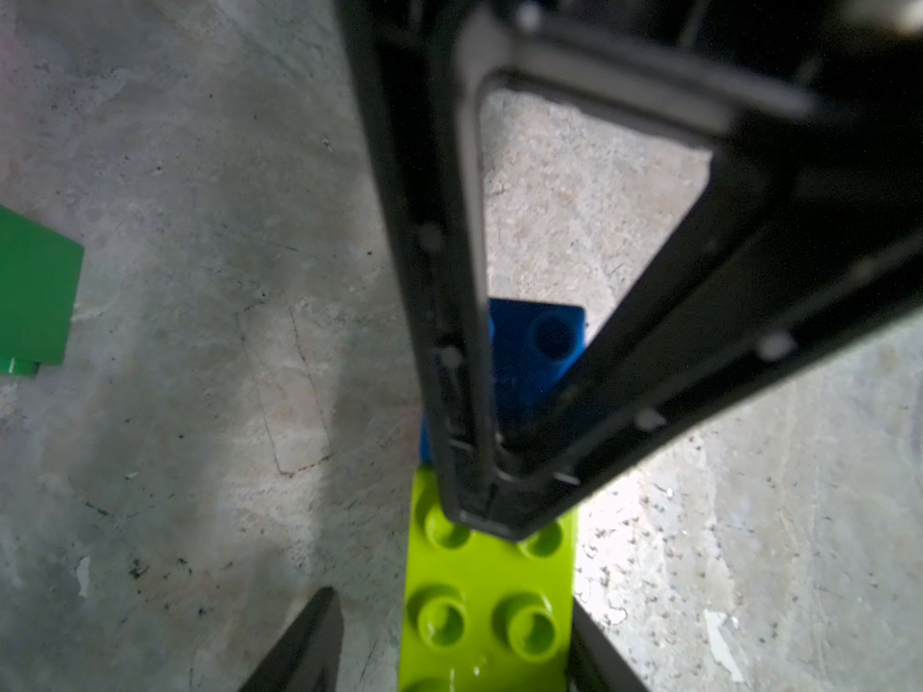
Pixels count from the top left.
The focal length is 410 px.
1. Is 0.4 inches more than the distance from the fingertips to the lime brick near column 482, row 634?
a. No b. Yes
a
